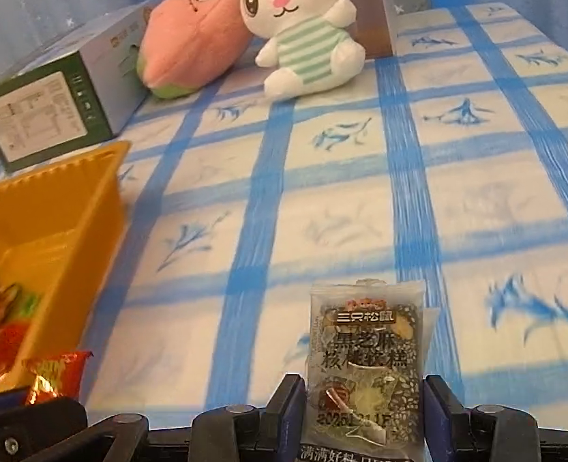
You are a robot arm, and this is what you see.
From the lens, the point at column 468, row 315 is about 10.7 in away.
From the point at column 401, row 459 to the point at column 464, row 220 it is 9.5 in.
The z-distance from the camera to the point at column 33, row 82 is 23.0 in.
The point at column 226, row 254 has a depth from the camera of 15.0 in.
